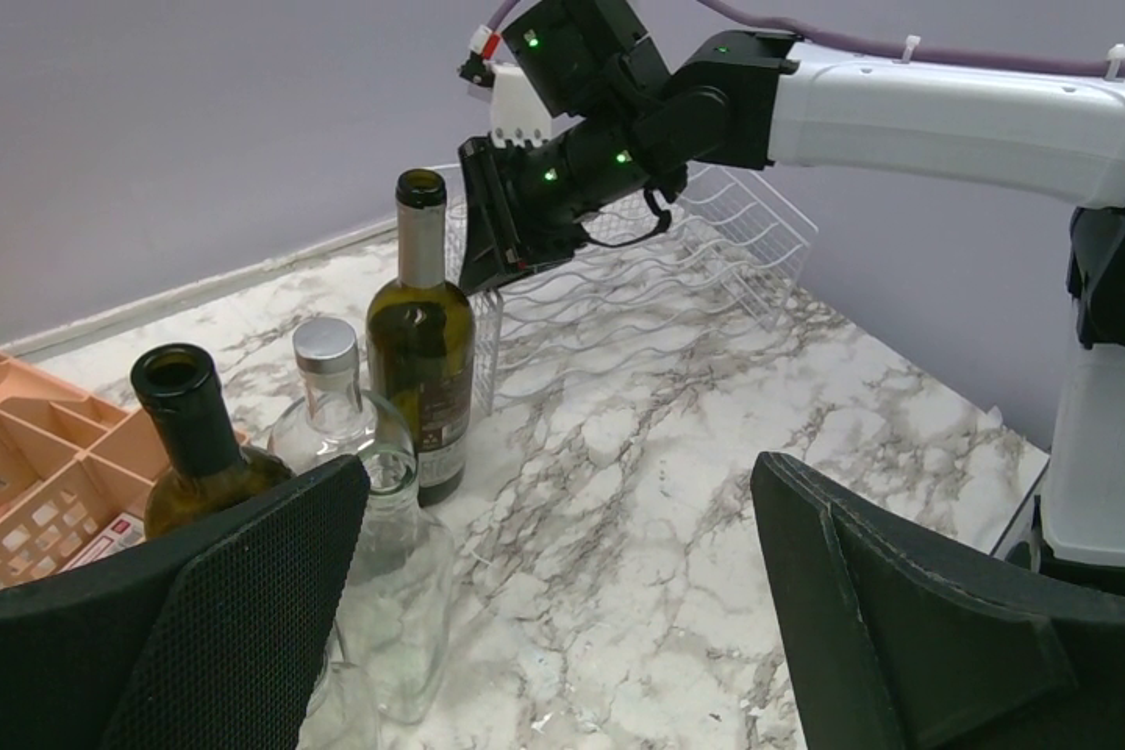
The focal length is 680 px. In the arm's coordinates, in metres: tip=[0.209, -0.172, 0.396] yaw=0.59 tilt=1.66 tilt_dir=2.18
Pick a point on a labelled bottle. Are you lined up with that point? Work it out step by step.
Labelled bottle: at (421, 344)
Going straight down, the gripper lands: below the picture
Offset right in the picture ≈ -0.069 m
Offset up in the picture ≈ 0.241 m
Picture right, in the arm's axes = (cos(yaw), sin(yaw)) = (cos(0.59), sin(0.59)) = (0.831, 0.556)
Picture up, in the arm's axes = (-sin(yaw), cos(yaw)) = (-0.556, 0.831)
Move = offset right · picture right + offset up · picture up = -0.069 · (0.831, 0.556) + 0.241 · (-0.556, 0.831) = (-0.191, 0.162) m
Goal = tip + move = (0.209, -0.172) + (-0.191, 0.162) = (0.018, -0.010) m
Distance to move = √((-0.191)² + 0.162²) = 0.250 m
Lined up (within 0.02 m)? 0.250 ≥ 0.02, so no
